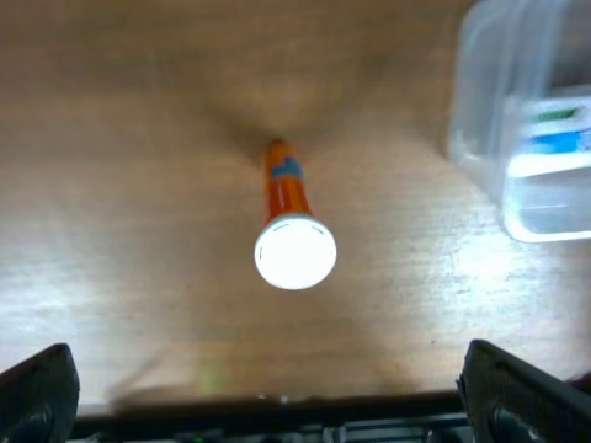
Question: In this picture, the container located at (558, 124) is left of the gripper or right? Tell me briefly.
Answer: Going by the photo, right.

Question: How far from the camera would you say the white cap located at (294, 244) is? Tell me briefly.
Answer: 0.171 metres.

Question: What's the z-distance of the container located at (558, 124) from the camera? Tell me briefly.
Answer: Approximately 0.254 metres.

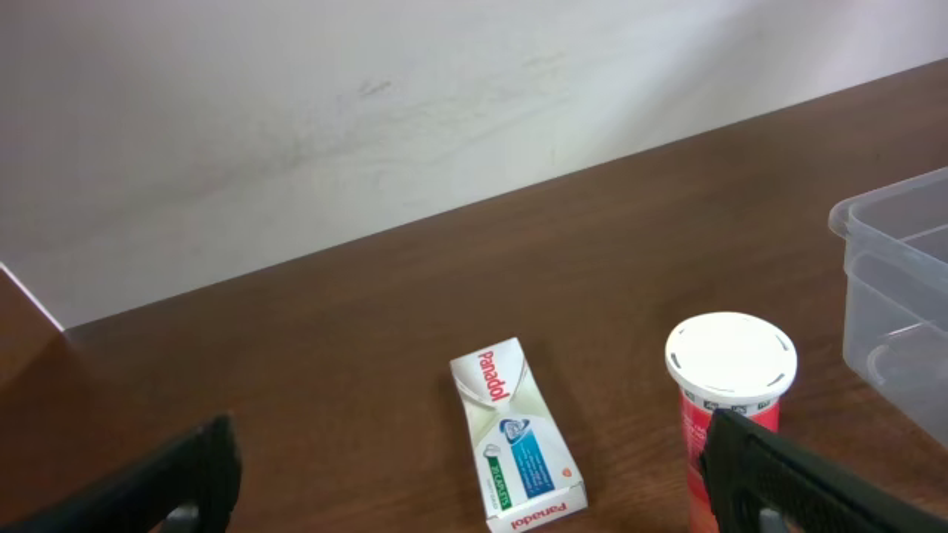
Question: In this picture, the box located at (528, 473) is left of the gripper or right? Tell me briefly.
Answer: Going by the photo, right.

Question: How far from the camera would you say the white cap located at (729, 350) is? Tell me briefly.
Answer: 0.145 metres.

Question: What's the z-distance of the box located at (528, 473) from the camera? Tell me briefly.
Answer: Approximately 0.249 metres.

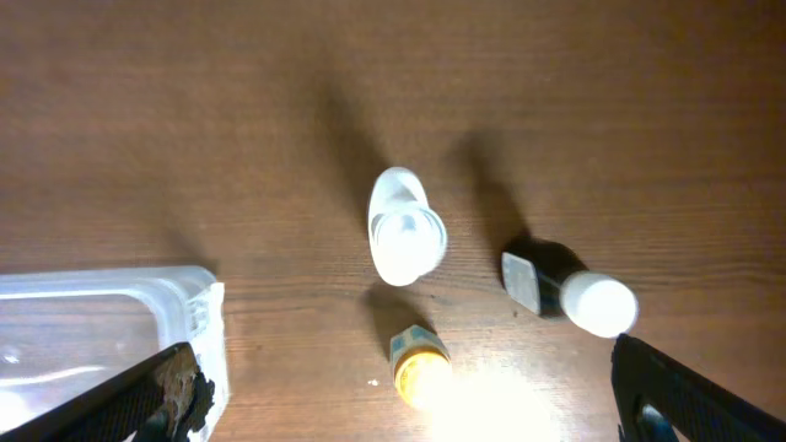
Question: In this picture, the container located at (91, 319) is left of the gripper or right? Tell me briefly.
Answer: Going by the photo, left.

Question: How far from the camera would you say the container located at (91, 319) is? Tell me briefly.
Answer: 0.291 metres.

